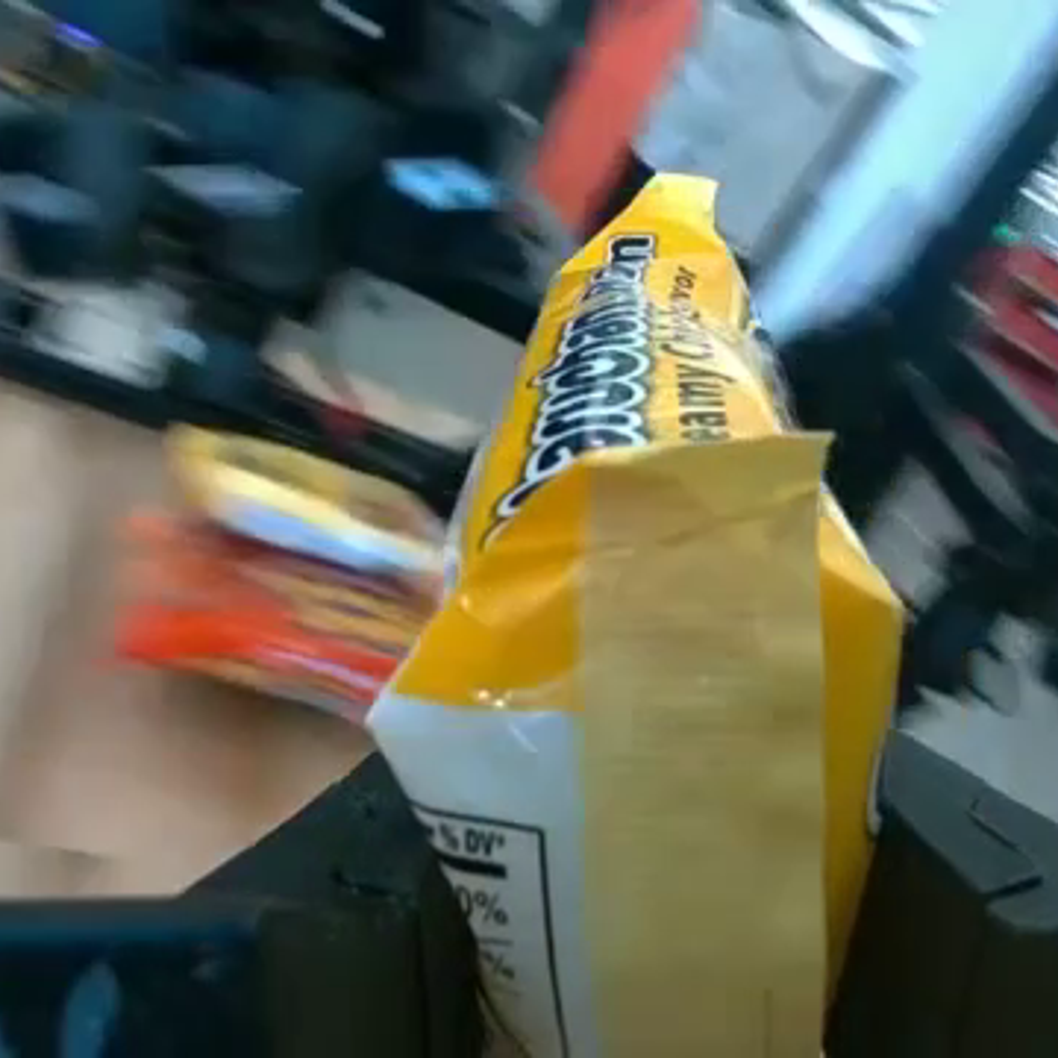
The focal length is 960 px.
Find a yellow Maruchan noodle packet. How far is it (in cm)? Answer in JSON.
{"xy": [633, 715], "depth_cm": 6.5}
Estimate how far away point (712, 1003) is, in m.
0.068
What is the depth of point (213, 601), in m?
0.356
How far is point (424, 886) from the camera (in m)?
0.063
